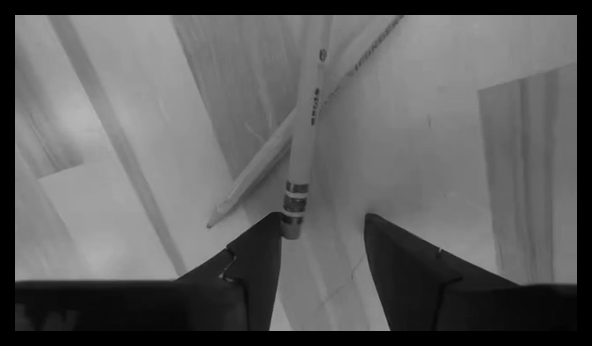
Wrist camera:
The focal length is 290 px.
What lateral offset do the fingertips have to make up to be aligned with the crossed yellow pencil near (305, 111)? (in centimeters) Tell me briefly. 0.8cm left, approximately.
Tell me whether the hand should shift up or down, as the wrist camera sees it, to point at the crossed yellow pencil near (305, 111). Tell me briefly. Shift up.
